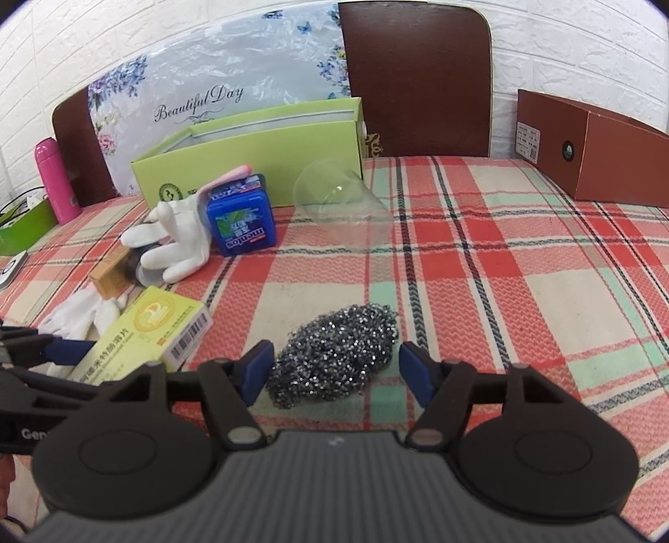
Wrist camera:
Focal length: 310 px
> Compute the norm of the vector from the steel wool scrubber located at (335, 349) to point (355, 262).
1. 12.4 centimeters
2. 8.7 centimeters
1. 12.4 centimeters
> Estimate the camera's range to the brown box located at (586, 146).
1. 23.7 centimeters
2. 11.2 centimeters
1. 23.7 centimeters
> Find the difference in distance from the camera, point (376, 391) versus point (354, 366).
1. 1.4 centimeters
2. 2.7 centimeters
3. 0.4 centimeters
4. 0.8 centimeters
2. 2.7 centimeters
